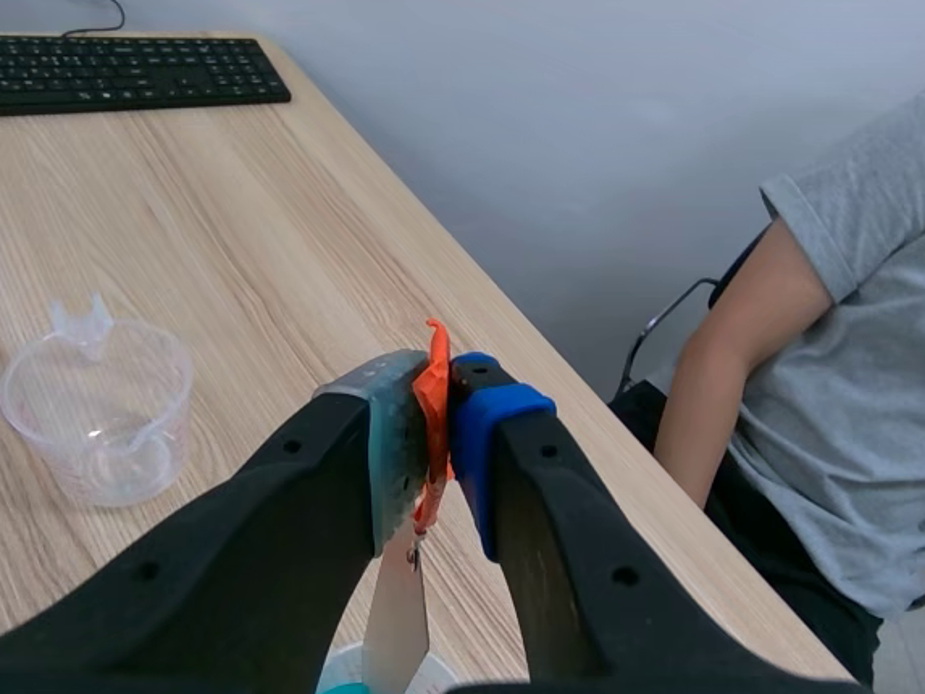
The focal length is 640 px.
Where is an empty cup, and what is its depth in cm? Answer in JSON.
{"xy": [97, 409], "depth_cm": 41.8}
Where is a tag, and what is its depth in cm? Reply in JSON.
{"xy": [433, 418], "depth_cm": 12.1}
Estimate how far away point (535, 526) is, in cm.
8.2
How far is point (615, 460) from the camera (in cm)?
53.9
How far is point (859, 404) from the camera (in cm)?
67.6
